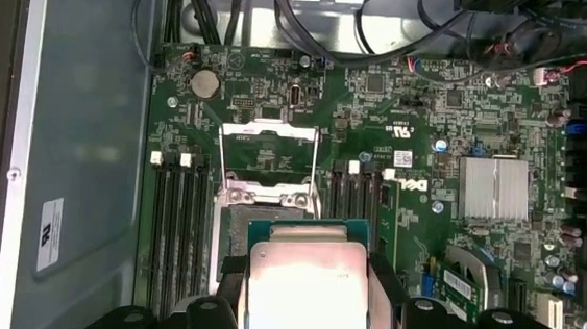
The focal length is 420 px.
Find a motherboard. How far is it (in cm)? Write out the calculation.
Location: (261, 132)
Edges: (144, 178), (563, 204)
Apparent size = √((563 − 144)² + (204 − 178)²) = 420 px
True size ≈ 29.9 cm
Distance from the camera = focal length × true size ÷ apparent size = 420 × 29.9 ÷ 420 = 29.9 cm
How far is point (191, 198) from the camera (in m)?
0.293
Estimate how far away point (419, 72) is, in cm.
30.2
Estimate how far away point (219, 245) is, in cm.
29.0
